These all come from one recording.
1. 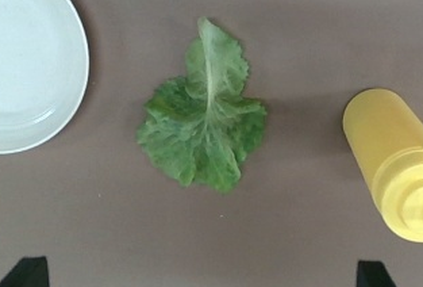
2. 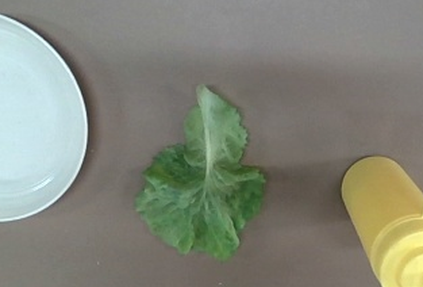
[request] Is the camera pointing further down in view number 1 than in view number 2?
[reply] Yes
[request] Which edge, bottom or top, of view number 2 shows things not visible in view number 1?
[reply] Top
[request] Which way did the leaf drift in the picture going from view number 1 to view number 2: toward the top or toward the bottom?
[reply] Toward the bottom
